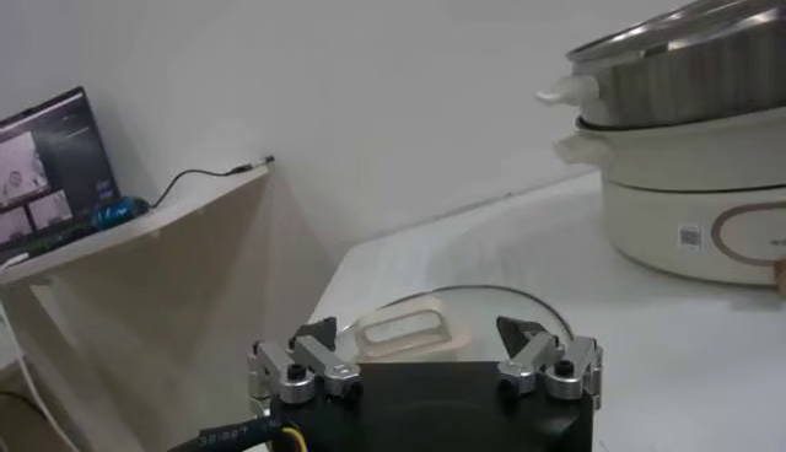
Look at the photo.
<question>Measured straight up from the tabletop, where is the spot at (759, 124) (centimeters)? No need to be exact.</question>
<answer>14</answer>
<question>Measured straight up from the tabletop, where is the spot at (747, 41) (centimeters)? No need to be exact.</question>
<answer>20</answer>
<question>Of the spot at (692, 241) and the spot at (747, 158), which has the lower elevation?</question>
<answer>spot at (692, 241)</answer>
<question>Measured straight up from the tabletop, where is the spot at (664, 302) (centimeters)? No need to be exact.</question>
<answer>0</answer>
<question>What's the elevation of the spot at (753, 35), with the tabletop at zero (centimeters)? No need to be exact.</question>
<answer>20</answer>
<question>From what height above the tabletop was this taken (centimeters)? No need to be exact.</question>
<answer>24</answer>
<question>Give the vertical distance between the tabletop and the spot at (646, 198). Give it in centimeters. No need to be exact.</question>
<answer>8</answer>
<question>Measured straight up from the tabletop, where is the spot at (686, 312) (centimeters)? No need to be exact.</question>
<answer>0</answer>
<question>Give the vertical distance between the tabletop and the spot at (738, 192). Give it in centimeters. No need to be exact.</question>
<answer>9</answer>
